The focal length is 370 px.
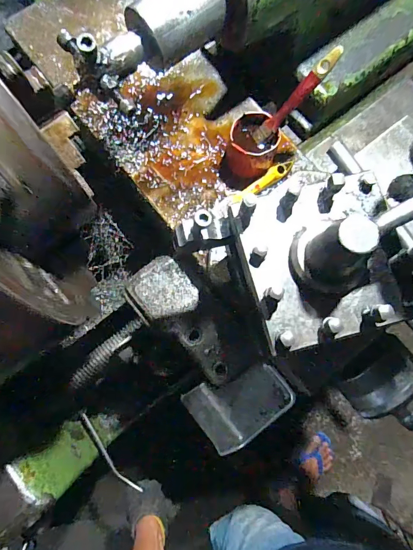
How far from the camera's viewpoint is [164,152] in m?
0.514

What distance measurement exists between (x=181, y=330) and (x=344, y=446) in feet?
3.536

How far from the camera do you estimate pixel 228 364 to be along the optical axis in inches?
20.29

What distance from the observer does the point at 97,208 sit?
2.002ft

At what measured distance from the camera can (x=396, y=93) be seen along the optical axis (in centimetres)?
59.1

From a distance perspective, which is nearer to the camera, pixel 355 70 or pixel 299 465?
pixel 355 70

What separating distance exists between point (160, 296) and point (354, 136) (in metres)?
0.390

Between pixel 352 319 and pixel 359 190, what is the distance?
118 millimetres

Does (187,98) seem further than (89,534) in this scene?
No

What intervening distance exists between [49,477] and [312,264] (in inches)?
20.29

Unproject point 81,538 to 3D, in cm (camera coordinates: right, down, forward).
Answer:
(-40.3, 85.2, 118.5)

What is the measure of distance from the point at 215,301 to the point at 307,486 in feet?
3.109

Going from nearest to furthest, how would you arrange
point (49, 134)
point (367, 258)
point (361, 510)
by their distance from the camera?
1. point (367, 258)
2. point (49, 134)
3. point (361, 510)

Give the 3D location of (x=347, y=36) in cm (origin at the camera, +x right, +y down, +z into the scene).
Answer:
(22.0, -37.2, 57.2)

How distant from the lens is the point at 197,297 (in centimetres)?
52.1

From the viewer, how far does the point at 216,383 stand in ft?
1.669

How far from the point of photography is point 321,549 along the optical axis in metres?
0.486

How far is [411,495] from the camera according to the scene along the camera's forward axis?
1.243 metres

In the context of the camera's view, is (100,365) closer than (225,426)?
No

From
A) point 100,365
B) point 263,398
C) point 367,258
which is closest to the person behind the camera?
point 367,258

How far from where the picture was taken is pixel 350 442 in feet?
4.234

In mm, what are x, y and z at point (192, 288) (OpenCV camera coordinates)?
(-20, 20, 522)

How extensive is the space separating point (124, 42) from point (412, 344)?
55.23 inches
